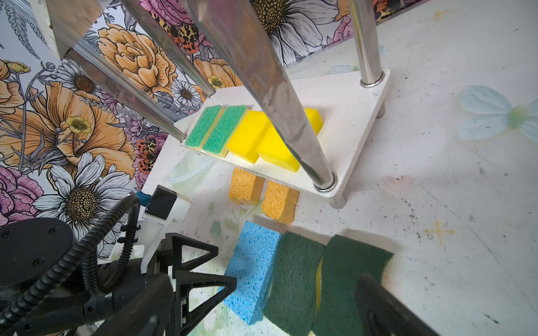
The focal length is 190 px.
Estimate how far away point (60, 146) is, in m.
0.610
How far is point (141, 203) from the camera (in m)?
0.227
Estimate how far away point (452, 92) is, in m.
0.268
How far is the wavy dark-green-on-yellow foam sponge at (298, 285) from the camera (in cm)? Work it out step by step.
True size ~ 6.0 cm
Opposite edges: (272, 280), (315, 289)
Apparent size = sqrt((315 - 272)**2 + (289 - 280)**2) = 44 px
Depth = focal length * true size / apparent size = 190 * 6.0 / 44 = 25.9 cm
